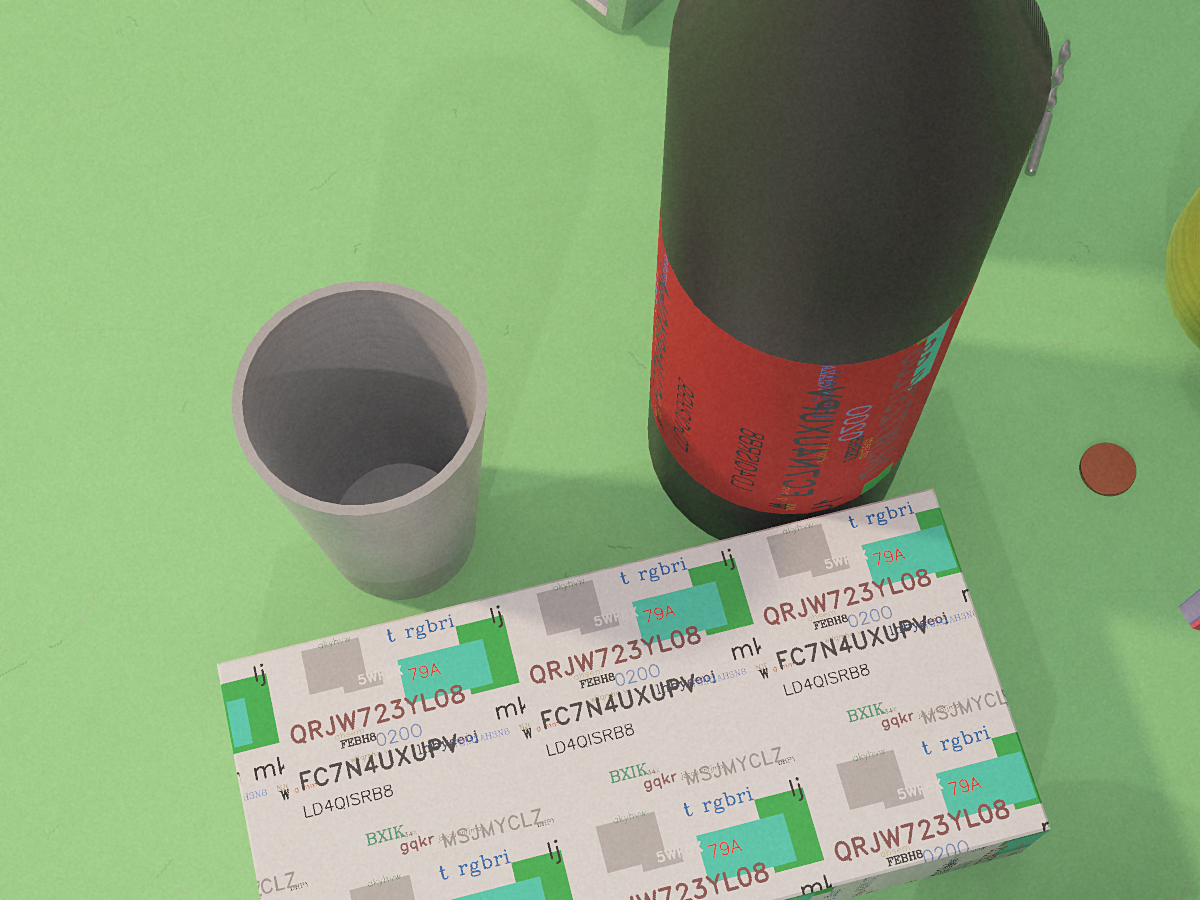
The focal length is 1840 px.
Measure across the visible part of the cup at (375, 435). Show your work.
True size: about 7.0 cm
Endpoints: (288, 508), (477, 350)
Size in pixels = sqrt((477 - 288)^2 + (508 - 350)^2) = 246 px
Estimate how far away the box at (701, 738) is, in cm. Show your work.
True size: about 23.0 cm
Endpoints: (251, 850), (994, 667)
Size in pixels = sqrt((994 - 251)^2 + (850 - 667)^2) = 765 px
Distance = focal length * true size / size in pixels = 1840 * 23.0 / 765 = 55.3 cm
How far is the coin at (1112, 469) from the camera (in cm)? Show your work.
True size: about 2.0 cm
Endpoints: (1079, 469), (1136, 469)
Size in pixels = 1136 - 1079 = 57 px
Distance = focal length * true size / size in pixels = 1840 * 2.0 / 57 = 64.6 cm
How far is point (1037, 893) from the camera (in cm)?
58.2
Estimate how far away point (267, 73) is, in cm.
69.5
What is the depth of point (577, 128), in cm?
68.6
